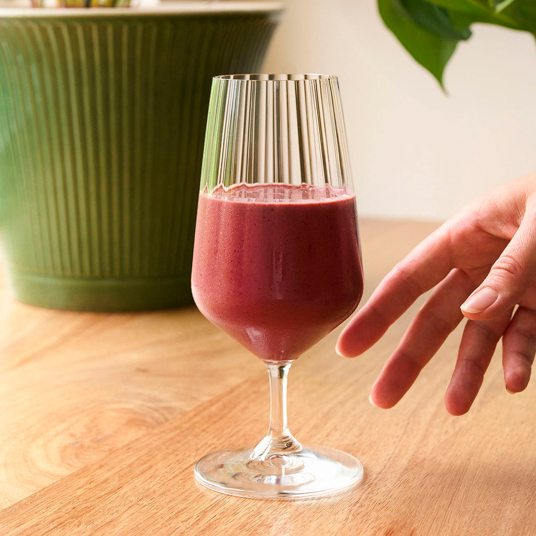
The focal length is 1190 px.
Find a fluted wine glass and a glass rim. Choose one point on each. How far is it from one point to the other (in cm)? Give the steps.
Fluted wine glass: pixel (275, 258), depth: about 47.4 cm
Glass rim: pixel (275, 77), depth: about 49.4 cm
Difference across the image: about 7.5 cm
Depth difference = 49.4 - 47.4 = 2.0 cm
Distance = sqrt(difference across the image^2 + depth difference^2) = sqrt(7.5^2 + 2.0^2) = 7.8 cm
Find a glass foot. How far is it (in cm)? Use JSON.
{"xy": [279, 473], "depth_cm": 50.1}
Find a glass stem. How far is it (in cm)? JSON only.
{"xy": [277, 417], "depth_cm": 51.3}
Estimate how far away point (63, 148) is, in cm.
71.6
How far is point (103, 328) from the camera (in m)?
0.719
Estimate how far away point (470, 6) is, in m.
0.614
